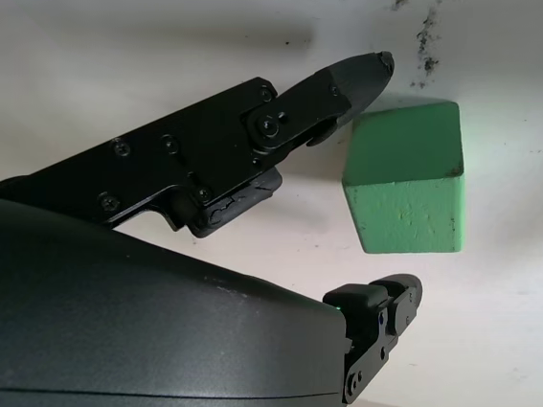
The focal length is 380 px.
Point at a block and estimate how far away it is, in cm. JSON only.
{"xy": [408, 184], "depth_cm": 14.5}
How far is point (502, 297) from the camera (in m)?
0.28
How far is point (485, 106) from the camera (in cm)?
16.4
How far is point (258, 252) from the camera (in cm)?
29.4
